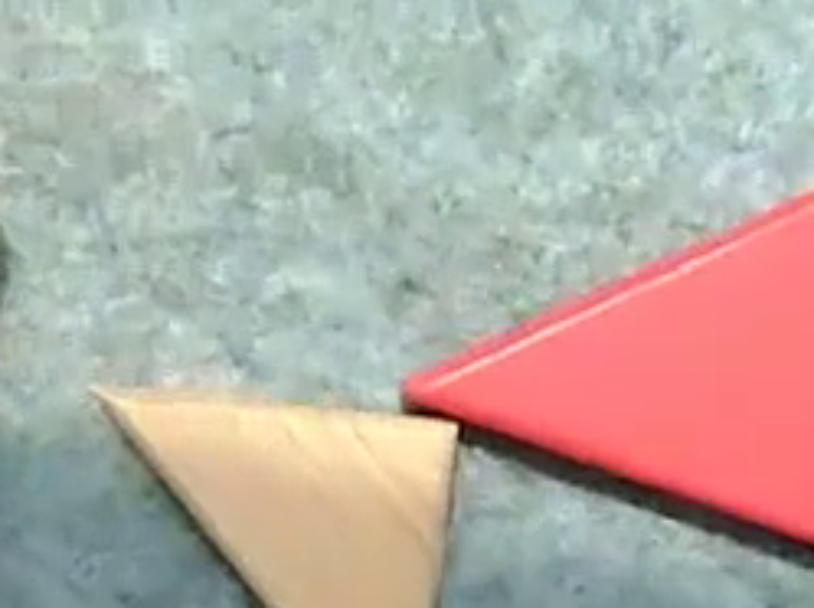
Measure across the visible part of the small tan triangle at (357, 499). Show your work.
Actual size ≈ 2.5 cm
Opposite edges: (249, 588), (452, 423)
Size in the image = √((452 - 249)² + (588 - 423)²) = 262 px
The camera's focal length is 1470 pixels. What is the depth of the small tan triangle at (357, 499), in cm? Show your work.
Distance = focal length × actual size / size in the image = 1470 × 2.5 / 262 = 14.0 cm
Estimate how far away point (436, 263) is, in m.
0.147
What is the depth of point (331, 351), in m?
0.147
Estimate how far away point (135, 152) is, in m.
0.146
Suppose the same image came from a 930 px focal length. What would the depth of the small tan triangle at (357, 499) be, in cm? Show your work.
Distance = focal length × actual size / size in the image = 930 × 2.5 / 262 = 8.9 cm
